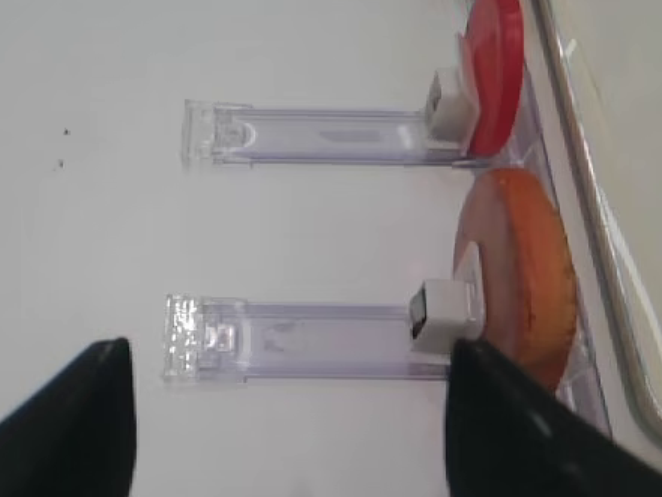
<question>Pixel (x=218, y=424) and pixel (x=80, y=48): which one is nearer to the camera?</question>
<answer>Pixel (x=218, y=424).</answer>
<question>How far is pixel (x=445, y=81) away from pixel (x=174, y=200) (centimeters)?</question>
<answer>About 14.4 cm.</answer>
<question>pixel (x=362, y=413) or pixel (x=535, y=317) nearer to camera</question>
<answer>Pixel (x=535, y=317).</answer>
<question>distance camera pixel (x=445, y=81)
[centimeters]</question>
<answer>About 35.3 cm.</answer>
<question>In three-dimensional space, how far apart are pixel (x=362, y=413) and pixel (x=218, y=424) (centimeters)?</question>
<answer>About 6.1 cm.</answer>
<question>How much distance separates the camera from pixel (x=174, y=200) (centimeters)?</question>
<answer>About 36.1 cm.</answer>
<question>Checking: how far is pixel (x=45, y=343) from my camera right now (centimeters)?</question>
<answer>About 32.2 cm.</answer>
